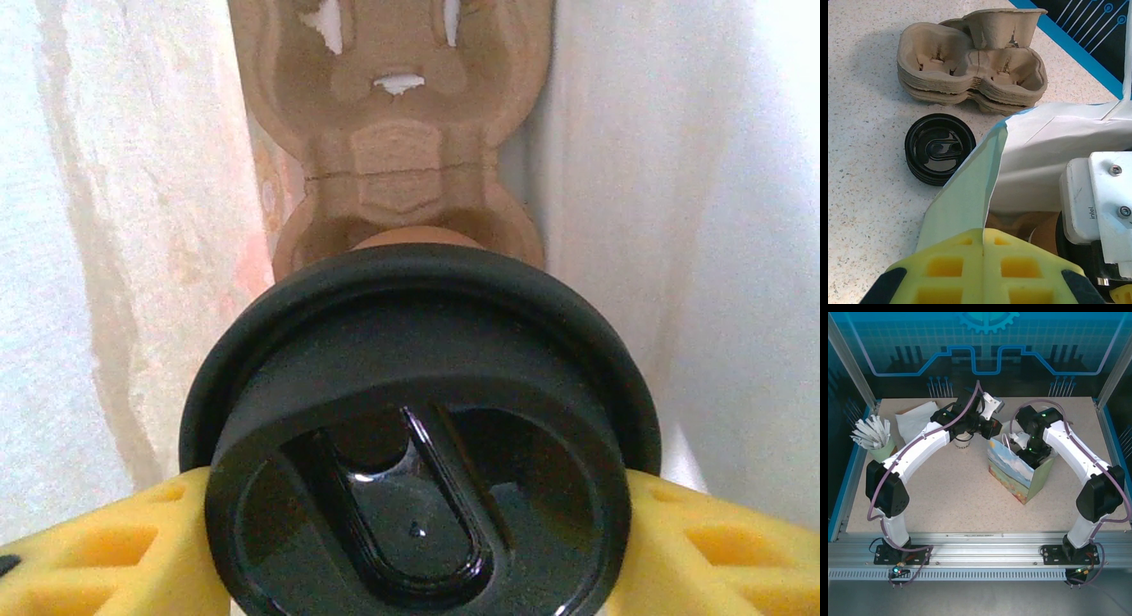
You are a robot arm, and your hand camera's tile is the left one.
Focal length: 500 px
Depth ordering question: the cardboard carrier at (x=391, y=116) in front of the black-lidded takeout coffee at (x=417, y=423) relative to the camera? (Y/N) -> N
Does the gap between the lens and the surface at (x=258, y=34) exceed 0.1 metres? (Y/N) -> Y
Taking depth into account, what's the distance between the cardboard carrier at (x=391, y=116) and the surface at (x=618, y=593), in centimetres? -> 15.4 centimetres
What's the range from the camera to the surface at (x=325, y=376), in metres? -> 0.070 metres
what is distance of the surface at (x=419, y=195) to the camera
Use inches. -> 7.2 inches
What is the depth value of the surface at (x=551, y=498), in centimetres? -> 7.6 centimetres
